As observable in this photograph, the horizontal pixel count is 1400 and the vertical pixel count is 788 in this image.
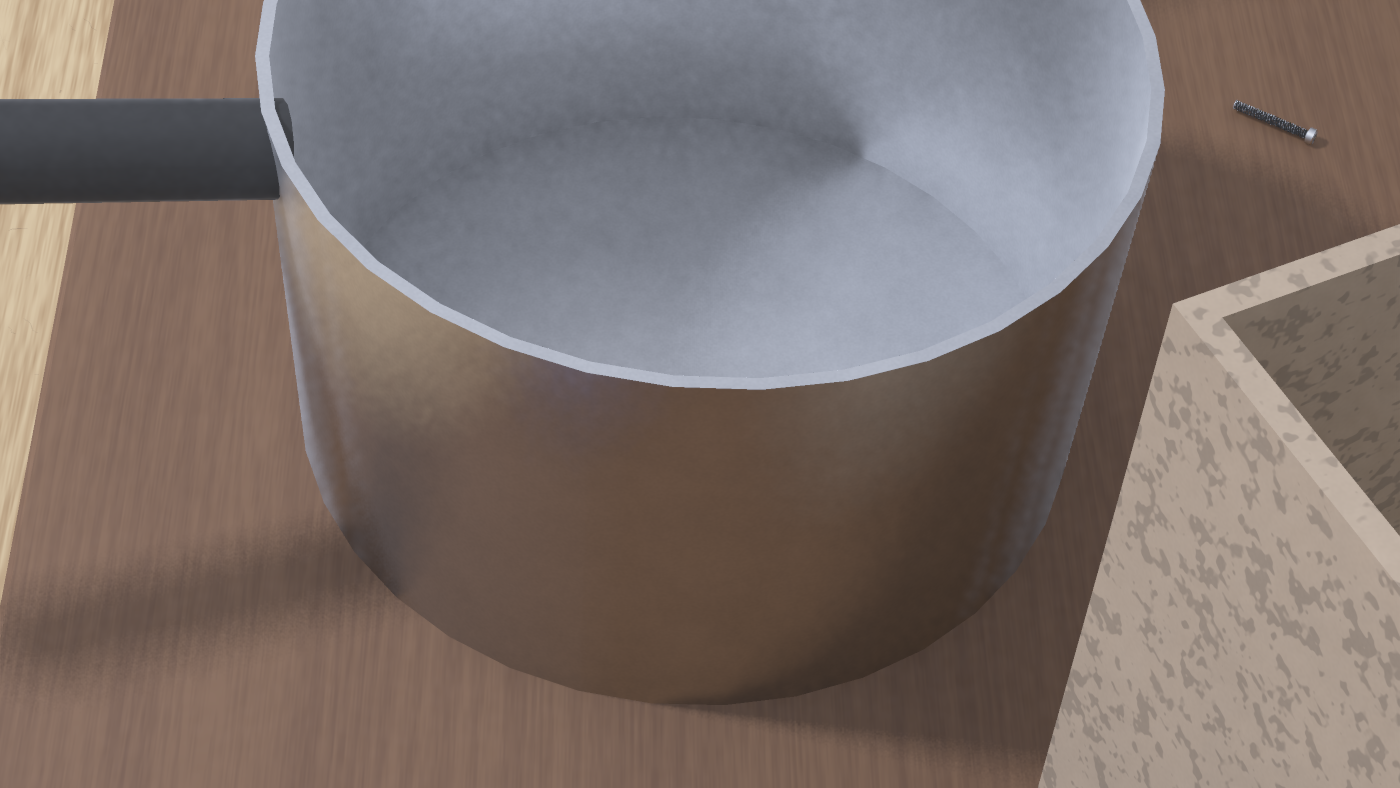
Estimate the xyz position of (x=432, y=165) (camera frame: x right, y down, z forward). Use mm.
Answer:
(-71, -61, 712)

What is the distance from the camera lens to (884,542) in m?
0.583

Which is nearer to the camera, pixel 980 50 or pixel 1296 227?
pixel 980 50

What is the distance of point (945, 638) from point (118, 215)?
247 mm

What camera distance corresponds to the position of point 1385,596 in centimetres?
37.7

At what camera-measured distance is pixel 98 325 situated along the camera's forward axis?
68.3 centimetres

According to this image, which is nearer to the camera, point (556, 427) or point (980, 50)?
point (556, 427)

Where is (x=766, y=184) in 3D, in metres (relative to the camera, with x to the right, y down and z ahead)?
(0.018, -0.056, 0.723)

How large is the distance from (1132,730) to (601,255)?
0.276 metres

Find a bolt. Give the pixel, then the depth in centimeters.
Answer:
(1277, 122), 75.2 centimeters

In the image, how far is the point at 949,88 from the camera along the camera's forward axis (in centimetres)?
69.6

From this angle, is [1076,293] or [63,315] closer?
[1076,293]

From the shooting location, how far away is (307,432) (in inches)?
25.40

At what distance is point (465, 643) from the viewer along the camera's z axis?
0.624 metres

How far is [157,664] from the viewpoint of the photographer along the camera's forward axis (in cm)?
61.7

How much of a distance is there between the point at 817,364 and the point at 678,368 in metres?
0.035

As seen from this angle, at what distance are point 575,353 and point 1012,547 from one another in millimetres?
124

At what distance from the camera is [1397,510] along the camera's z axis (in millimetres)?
480
